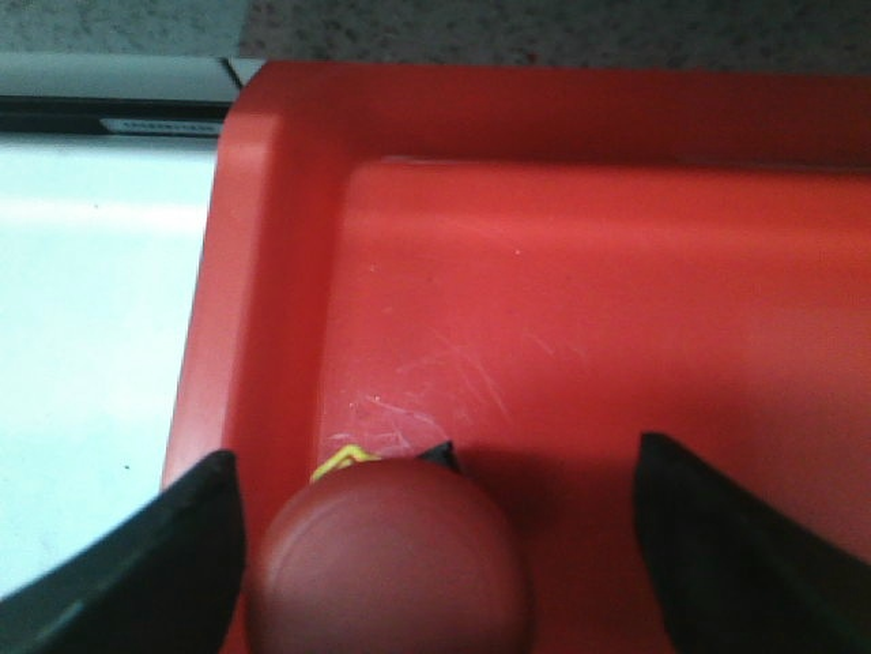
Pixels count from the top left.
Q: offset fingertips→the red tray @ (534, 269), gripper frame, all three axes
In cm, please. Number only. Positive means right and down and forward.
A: +2.3, -2.0, +7.0
